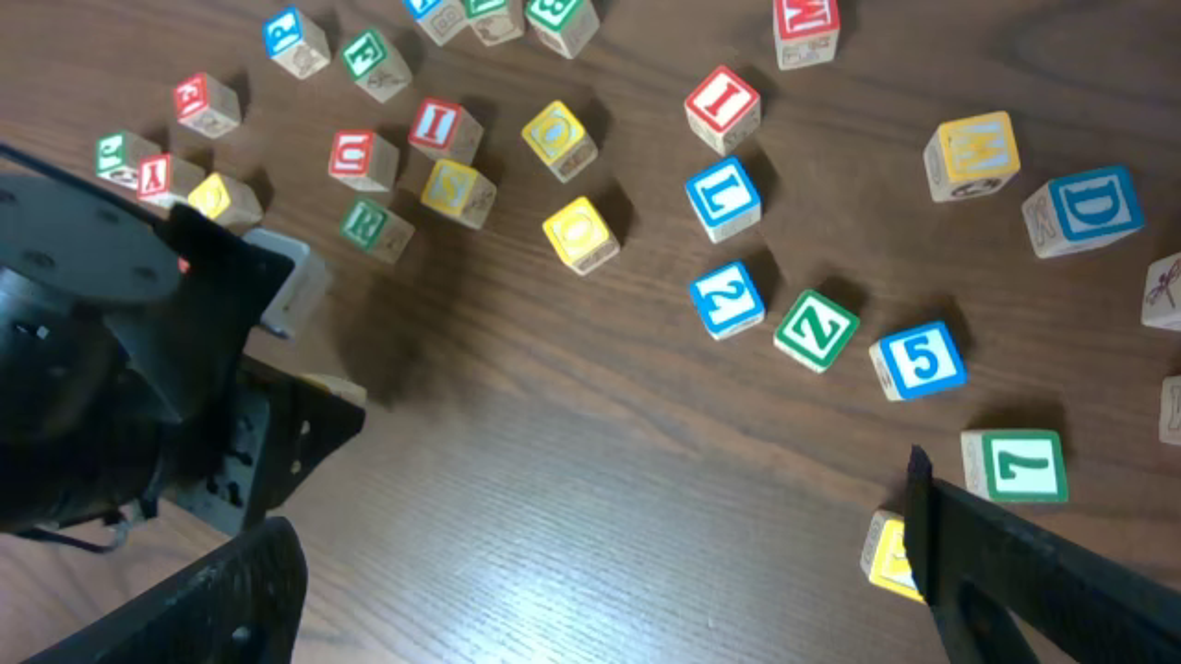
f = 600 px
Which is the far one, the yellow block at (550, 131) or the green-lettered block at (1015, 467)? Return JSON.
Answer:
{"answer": "yellow block"}
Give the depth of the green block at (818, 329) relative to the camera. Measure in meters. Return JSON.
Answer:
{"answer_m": 0.290}
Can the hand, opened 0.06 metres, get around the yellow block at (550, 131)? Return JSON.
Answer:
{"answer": true}
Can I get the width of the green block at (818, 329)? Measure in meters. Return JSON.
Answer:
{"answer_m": 0.030}
